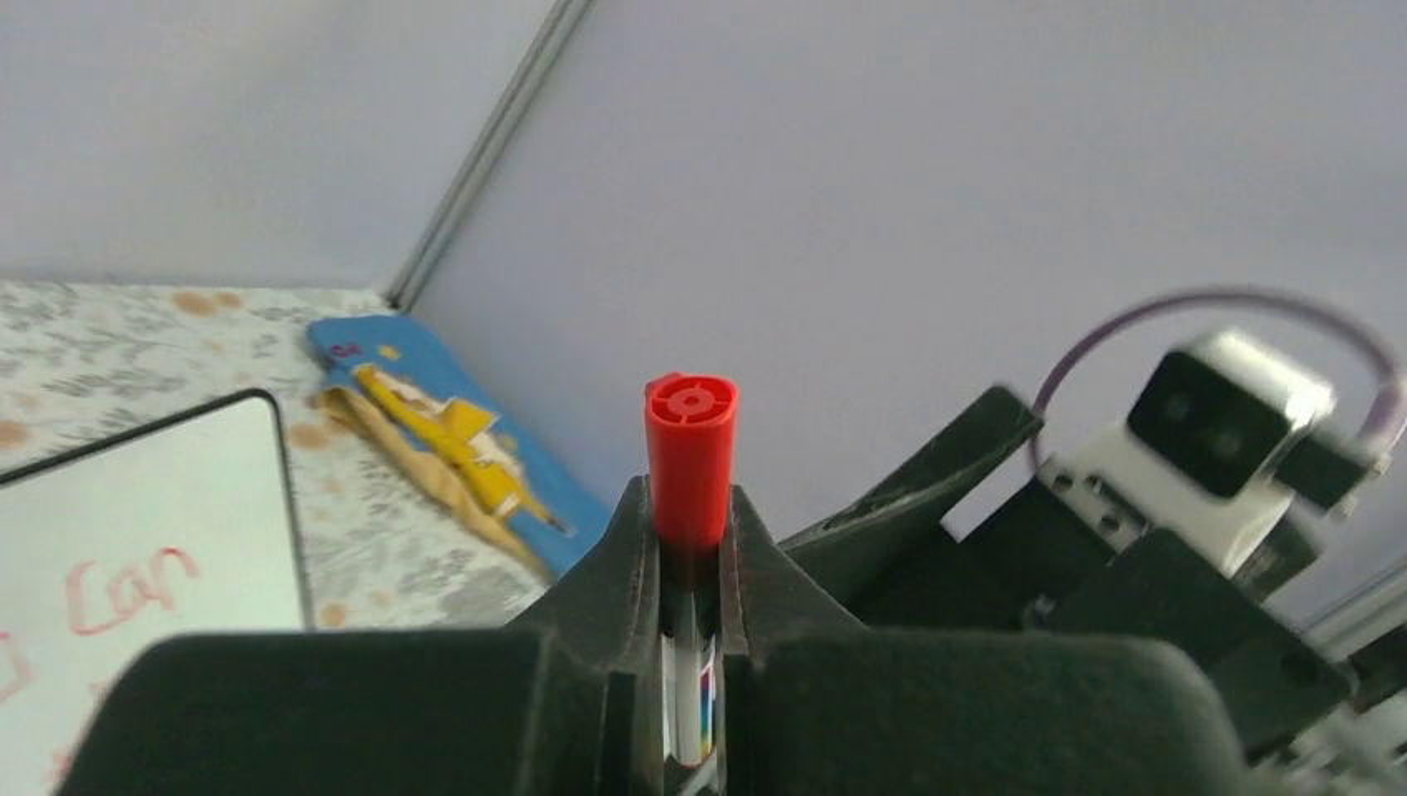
Destination is the whiteboard located at (148,539). Moving the red cap located at (691,402) there: closer to the camera or farther from the camera?
(A) farther
(B) closer

A

in the photo, does the red cap located at (691,402) have to go down or up to get to the whiteboard located at (148,539)?
(A) down
(B) up

A

For the whiteboard located at (148,539) to end up at the red cap located at (691,402), does it shift right or left?
(A) right
(B) left

A

